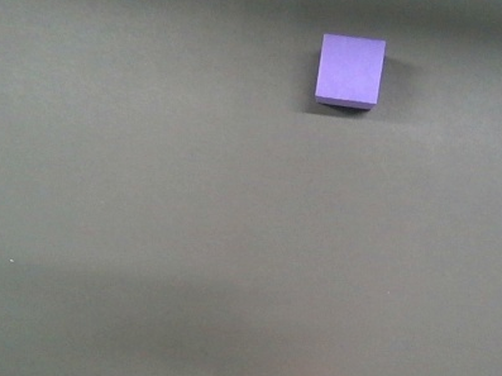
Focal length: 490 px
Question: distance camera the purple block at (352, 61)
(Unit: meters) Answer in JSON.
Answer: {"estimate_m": 0.477}

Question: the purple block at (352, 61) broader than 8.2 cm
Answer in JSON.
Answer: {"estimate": false}

